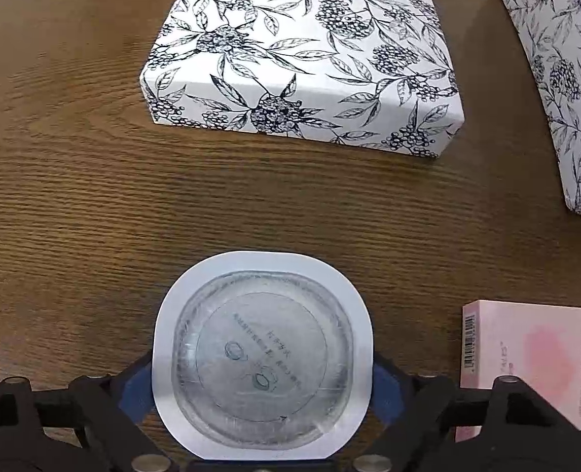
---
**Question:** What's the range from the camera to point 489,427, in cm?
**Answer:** 6.7 cm

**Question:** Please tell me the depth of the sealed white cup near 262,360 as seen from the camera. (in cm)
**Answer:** 12.0 cm

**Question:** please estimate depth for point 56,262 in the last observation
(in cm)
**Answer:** 15.9 cm

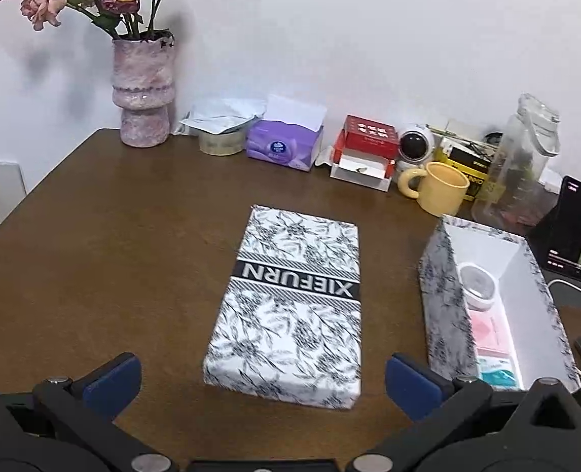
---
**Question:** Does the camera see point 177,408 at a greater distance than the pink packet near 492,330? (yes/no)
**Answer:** No

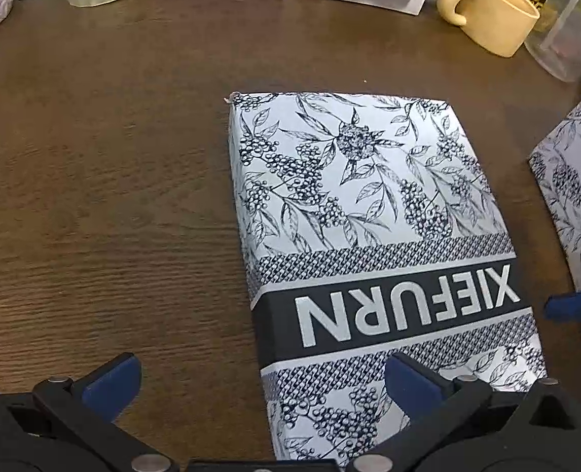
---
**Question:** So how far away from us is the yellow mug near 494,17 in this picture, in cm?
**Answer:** 32.9 cm

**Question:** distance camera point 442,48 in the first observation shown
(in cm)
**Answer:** 17.7 cm

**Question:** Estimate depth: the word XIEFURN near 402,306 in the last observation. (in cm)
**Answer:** 17.3 cm

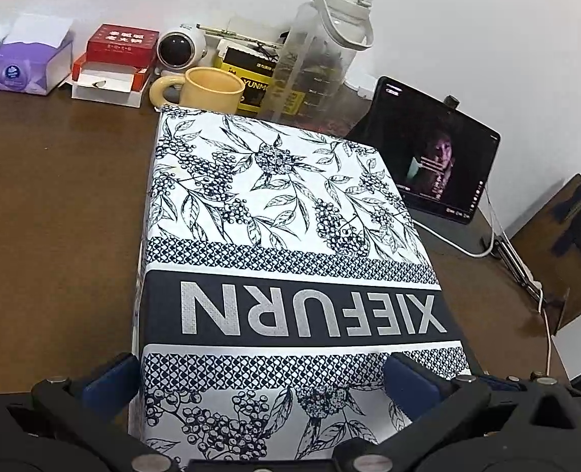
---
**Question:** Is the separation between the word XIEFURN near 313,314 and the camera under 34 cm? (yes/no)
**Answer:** Yes

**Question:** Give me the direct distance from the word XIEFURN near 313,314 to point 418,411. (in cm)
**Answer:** 5.5 cm

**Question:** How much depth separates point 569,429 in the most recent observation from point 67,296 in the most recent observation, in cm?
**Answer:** 22.6 cm

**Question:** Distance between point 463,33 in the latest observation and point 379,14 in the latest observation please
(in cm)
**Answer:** 19.3 cm

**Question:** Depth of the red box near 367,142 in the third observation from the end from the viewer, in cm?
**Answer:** 67.8 cm

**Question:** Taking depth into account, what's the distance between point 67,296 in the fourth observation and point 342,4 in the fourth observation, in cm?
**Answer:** 46.1 cm

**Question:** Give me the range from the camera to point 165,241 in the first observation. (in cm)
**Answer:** 16.6 cm

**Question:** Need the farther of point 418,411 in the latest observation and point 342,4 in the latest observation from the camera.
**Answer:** Point 342,4 in the latest observation

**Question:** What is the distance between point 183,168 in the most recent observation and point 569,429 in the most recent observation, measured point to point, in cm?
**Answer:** 17.6 cm

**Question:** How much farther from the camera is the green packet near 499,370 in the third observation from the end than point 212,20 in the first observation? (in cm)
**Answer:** 21.9 cm

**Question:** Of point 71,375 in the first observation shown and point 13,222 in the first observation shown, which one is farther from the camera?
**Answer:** Point 13,222 in the first observation shown

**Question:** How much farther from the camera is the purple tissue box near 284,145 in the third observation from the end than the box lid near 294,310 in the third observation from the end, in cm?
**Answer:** 28.6 cm

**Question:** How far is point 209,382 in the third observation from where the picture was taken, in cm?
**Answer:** 17.7 cm

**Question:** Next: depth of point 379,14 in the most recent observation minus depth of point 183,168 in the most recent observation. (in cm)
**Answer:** 42.1 cm

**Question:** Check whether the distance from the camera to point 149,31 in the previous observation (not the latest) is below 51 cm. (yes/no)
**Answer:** Yes

